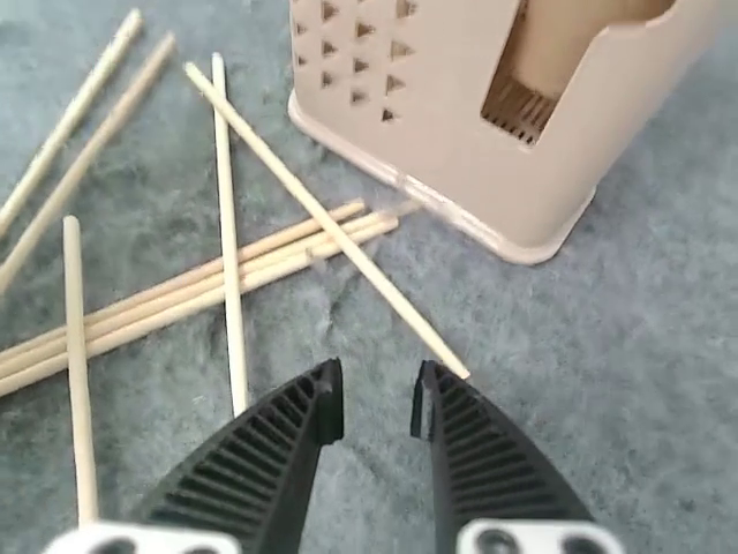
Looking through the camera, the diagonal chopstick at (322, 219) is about 0.226 meters away.
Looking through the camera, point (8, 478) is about 0.175 meters away.
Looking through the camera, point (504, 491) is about 0.087 meters away.
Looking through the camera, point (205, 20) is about 0.276 meters away.
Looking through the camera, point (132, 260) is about 0.214 meters away.
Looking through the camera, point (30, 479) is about 0.176 meters away.
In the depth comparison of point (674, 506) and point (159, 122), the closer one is point (674, 506).
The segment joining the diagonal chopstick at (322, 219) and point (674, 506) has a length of 0.176 meters.
